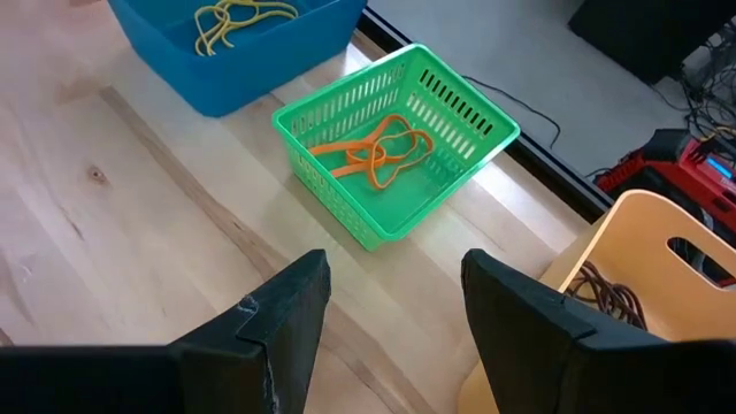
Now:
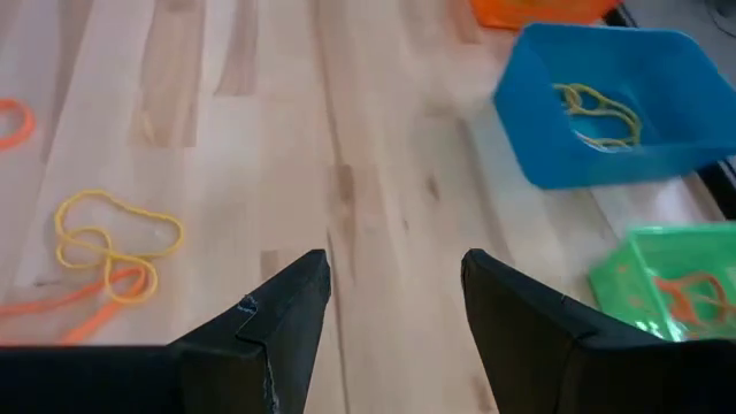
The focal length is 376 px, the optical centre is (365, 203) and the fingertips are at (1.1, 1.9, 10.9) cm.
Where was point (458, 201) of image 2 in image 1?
[135, 176]
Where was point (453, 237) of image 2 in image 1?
[147, 218]
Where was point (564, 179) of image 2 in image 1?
[235, 97]
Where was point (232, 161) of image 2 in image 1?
out of view
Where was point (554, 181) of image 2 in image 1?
[229, 103]
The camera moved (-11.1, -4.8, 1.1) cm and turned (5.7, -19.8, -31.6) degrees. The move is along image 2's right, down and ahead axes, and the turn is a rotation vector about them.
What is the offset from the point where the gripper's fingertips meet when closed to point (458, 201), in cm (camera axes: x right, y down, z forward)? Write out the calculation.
Same point in image 1: (135, 176)
Lens distortion: small
Corrected for the turn = (135, 176) rotated by (-5.7, 19.8, 31.6) degrees = (315, 144)
Shift in x = 315 - 458 = -143 px
Pixels from centre = 315 - 365 = -50 px
Depth = (focal length * move right - pixels from centre * move ahead) / shift = (376 * (-11.1) - (-50) * 1.1) / (-143) = (-4173.6 - (-55)) / (-143) = -4118.6 / (-143) = 28.8 cm
Right of the camera = (x - centre x) * depth / focal length = (458 - 365) * 28.8 / 376 = 7.1 cm
Down from the camera = (y - centre y) * depth / focal length = (201 - 203) * 28.8 / 376 = -0.2 cm
From the fingertips = (right, down, depth) - fingertips = (7.1, -0.2, 28.8) - (1.1, 1.9, 10.9) = (6.0, -2.1, 17.9) cm
Is that point where the fingertips would close? no
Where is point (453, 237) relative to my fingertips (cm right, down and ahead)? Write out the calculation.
Same point in image 1: (147, 218)
Lens distortion: small
Corrected for the turn = (147, 218) rotated by (-5.7, 19.8, 31.6) degrees = (303, 180)
Shift in x = 303 - 453 = -150 px
Pixels from centre = 303 - 365 = -62 px
Depth = (focal length * move right - pixels from centre * move ahead) / shift = (376 * (-11.1) - (-62) * 1.1) / (-150) = (-4173.6 - (-68.2)) / (-150) = -4105.4 / (-150) = 27.4 cm
Right of the camera = (x - centre x) * depth / focal length = (453 - 365) * 27.4 / 376 = 6.4 cm
Down from the camera = (y - centre y) * depth / focal length = (237 - 203) * 27.4 / 376 = 2.5 cm
From the fingertips = (right, down, depth) - fingertips = (6.4, 2.5, 27.4) - (1.1, 1.9, 10.9) = (5.3, 0.6, 16.5) cm
Is that point where the fingertips would close? no
